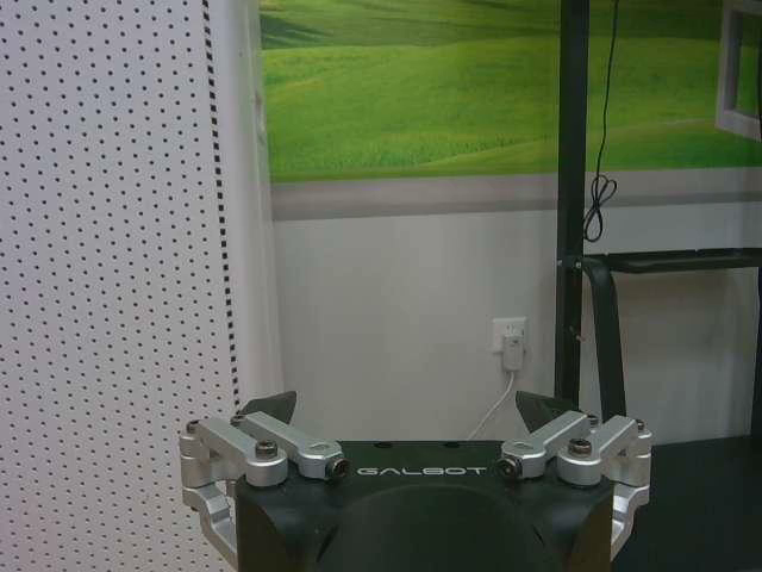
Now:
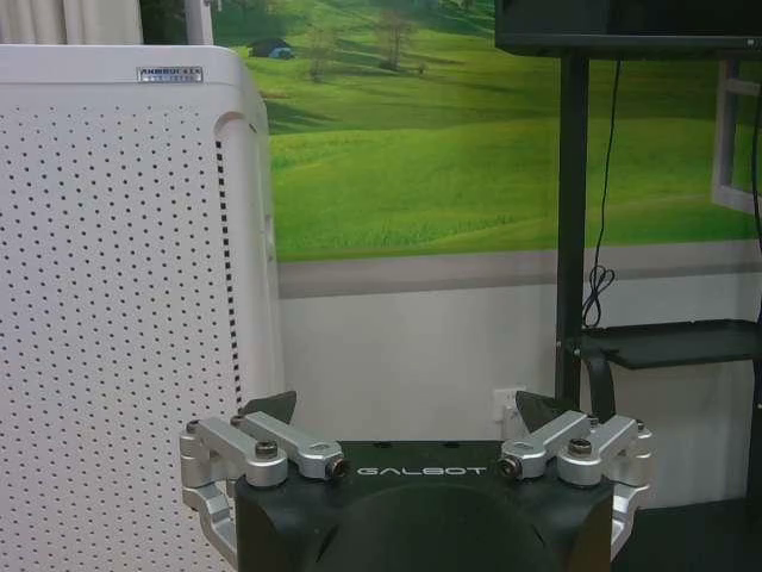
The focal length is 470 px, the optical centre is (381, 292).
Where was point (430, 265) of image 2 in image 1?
[427, 187]
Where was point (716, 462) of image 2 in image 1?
[720, 400]
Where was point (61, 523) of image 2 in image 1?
[37, 384]
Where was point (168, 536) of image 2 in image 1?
[150, 403]
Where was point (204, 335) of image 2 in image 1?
[188, 181]
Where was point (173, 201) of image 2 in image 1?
[155, 34]
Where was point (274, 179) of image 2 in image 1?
[267, 94]
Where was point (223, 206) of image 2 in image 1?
[208, 43]
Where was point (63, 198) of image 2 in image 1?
[36, 25]
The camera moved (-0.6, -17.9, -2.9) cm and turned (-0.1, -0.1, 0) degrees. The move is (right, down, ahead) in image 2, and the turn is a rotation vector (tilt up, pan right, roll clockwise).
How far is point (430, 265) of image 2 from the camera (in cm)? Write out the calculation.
In image 1: (427, 187)
Lens distortion: small
Corrected for the turn = (427, 187) rotated by (0.1, 0.1, 0) degrees = (428, 186)
Disparity in y = 186 - 265 = -79 px
Pixels from centre = 186 - 292 = -106 px
Depth = (focal length * move down - pixels from centre * move ahead) / disparity = (470 * (-17.9) - (-106) * (-2.9)) / (-79) = (-8413 - 307.4) / (-79) = -8720.4 / (-79) = 110.4 cm
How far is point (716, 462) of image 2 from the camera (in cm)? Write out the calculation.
In image 1: (720, 400)
Lens distortion: small
Corrected for the turn = (720, 400) rotated by (0.1, 0.1, 0) degrees = (721, 399)
Disparity in y = 399 - 462 = -63 px
Pixels from centre = 399 - 292 = 107 px
Depth = (focal length * move down - pixels from centre * move ahead) / disparity = (470 * (-17.9) - 107 * (-2.9)) / (-63) = (-8413 - (-310.3)) / (-63) = -8102.7 / (-63) = 128.6 cm
